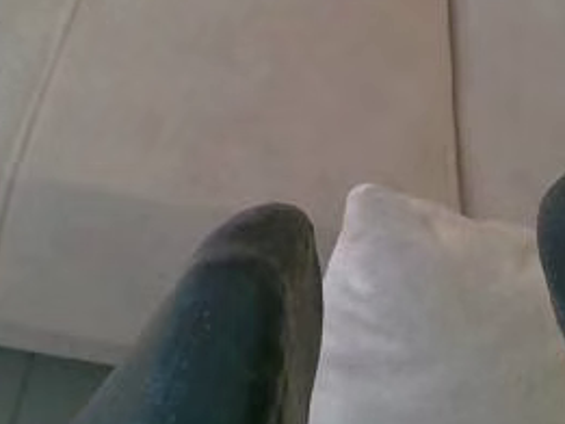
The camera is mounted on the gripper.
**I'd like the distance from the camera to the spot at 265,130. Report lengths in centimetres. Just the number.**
57.3

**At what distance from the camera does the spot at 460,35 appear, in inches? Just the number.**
28.7

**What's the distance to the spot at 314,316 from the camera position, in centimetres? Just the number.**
9.8

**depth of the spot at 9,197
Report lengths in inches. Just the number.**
20.5

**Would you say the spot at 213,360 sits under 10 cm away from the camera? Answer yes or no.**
yes

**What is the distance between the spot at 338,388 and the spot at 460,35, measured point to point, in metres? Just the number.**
0.418

